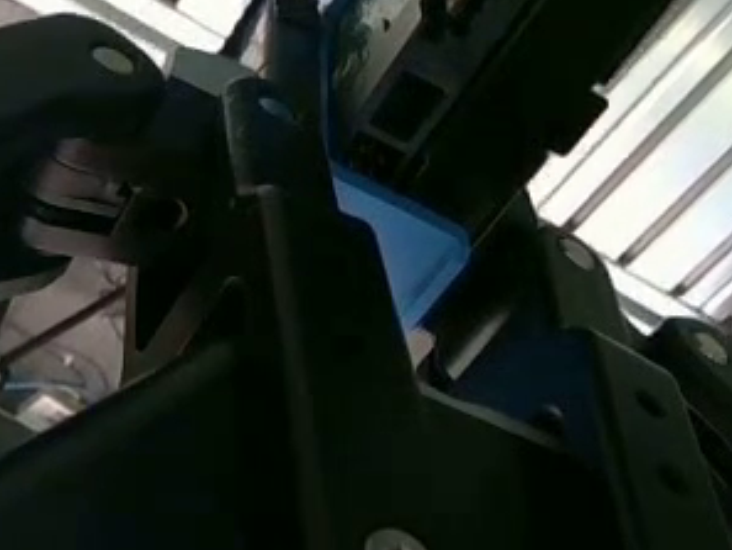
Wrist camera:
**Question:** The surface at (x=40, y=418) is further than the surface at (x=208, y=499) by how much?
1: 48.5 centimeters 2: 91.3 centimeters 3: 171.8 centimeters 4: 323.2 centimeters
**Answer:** 3

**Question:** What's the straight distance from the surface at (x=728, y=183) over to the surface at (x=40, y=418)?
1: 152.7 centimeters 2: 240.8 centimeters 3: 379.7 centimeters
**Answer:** 1

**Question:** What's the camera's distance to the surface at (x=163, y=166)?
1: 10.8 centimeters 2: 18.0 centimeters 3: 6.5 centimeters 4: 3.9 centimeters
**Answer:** 1

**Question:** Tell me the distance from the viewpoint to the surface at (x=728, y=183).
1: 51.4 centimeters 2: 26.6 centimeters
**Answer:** 1

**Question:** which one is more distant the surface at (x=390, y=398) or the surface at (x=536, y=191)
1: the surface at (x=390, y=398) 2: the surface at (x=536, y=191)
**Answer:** 2

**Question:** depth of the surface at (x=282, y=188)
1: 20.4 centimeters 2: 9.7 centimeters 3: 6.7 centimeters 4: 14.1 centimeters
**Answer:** 2

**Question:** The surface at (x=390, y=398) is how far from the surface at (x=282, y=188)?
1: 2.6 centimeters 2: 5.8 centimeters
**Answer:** 1

